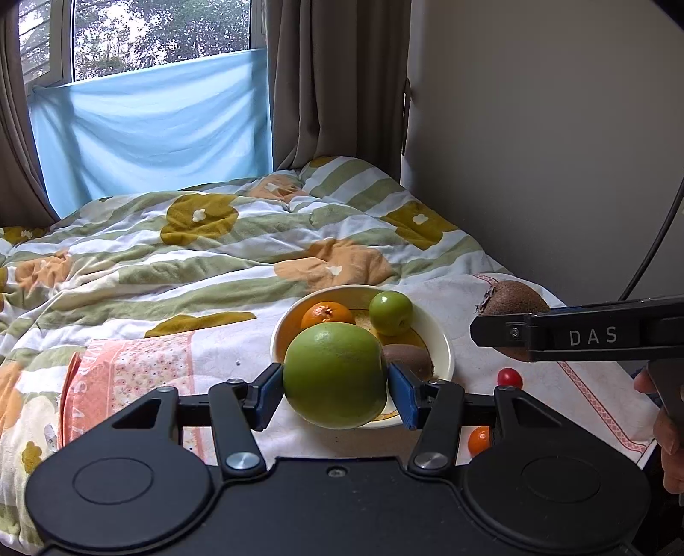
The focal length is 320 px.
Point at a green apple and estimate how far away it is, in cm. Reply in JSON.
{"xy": [333, 365], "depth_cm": 12.4}
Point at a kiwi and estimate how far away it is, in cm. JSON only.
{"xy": [509, 298], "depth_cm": 17.8}
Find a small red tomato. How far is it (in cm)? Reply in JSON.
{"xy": [509, 377], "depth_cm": 32.6}
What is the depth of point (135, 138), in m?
1.107
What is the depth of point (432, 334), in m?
0.373
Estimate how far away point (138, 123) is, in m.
1.074
